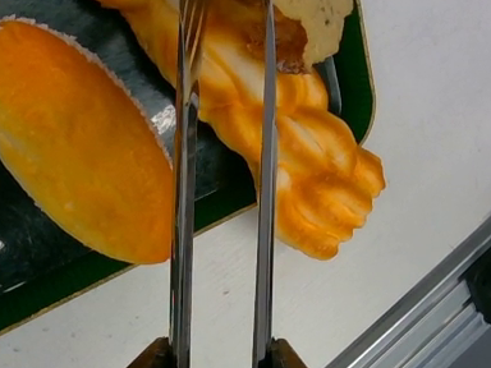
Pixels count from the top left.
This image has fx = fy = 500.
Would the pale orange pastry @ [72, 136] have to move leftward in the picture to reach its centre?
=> No
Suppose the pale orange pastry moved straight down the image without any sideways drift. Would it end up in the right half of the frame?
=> No
